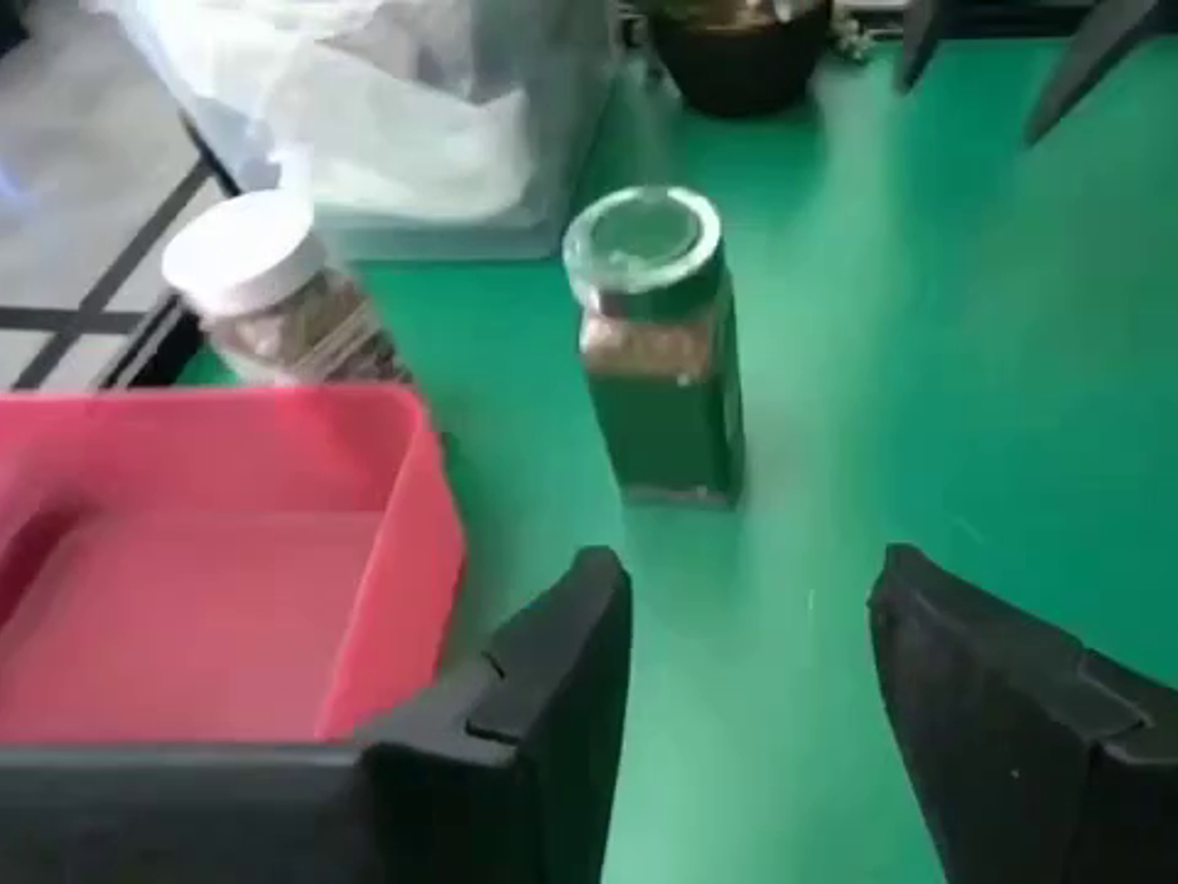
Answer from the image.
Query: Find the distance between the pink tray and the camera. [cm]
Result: 29.8cm
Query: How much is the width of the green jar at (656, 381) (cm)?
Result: 4.5cm
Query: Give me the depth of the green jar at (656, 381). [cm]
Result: 23.3cm
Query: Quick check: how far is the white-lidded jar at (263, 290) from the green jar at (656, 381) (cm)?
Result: 11.8cm
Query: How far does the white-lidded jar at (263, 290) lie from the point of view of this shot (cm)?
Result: 23.2cm
